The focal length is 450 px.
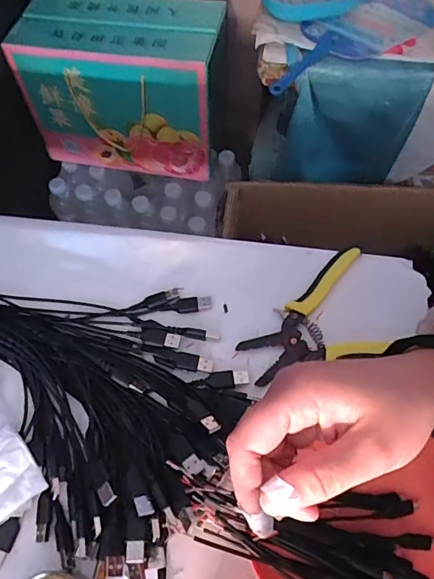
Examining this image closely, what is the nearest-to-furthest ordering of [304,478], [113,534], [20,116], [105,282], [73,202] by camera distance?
[304,478] < [113,534] < [105,282] < [20,116] < [73,202]

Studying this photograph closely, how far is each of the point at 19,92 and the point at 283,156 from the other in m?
0.461

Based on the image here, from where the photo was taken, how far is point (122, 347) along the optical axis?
1.281 feet

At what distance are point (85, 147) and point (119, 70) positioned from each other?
202 millimetres

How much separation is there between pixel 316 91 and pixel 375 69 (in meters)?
0.069

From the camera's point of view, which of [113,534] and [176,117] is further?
[176,117]

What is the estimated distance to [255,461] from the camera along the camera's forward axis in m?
0.225

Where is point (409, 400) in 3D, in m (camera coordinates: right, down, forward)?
(0.097, 0.056, 0.232)

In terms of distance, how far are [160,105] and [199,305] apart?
45.1 cm

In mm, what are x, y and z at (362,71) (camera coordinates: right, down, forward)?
(168, -252, 550)

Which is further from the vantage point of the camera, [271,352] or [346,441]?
[271,352]

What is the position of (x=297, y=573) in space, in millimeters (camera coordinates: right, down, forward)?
(53, 185, 291)

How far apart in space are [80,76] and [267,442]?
26.88 inches

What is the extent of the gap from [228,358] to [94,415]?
0.122m

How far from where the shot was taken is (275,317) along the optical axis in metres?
0.411

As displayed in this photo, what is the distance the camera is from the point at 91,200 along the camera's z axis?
0.875 m

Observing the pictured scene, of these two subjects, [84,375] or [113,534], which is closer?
[113,534]

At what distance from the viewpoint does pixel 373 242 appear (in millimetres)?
796

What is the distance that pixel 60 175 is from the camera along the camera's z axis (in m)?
0.913

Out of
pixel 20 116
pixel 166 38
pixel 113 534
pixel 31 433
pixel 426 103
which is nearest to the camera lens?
pixel 113 534

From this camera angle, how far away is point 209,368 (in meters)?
0.383

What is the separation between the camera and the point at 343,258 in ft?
1.407

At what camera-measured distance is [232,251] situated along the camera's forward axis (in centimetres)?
45.2
